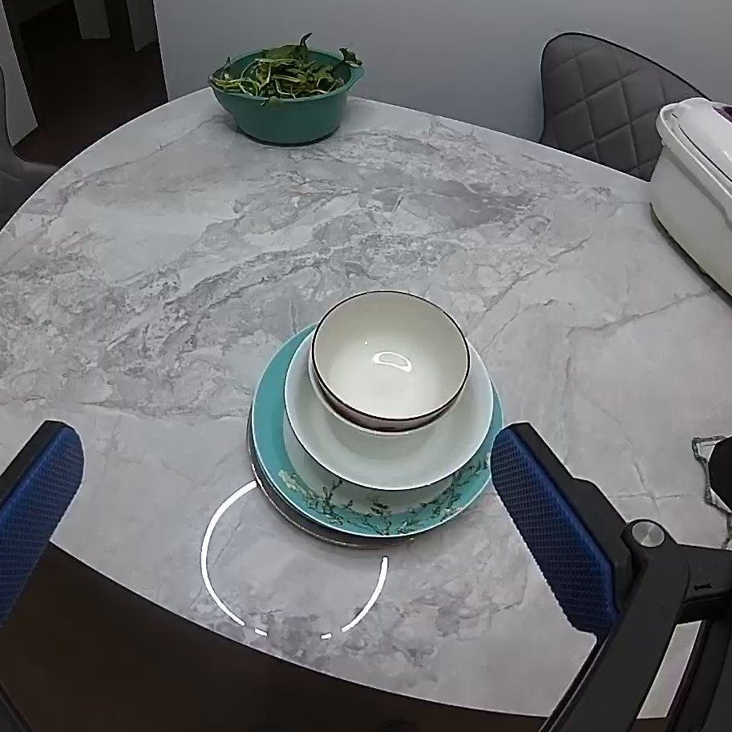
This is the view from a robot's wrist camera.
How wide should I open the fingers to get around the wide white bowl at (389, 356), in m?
0.114 metres
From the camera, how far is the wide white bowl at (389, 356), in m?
0.354 metres
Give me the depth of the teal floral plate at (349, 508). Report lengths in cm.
35.0 centimetres
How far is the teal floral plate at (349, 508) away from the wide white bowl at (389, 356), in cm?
12.0 centimetres
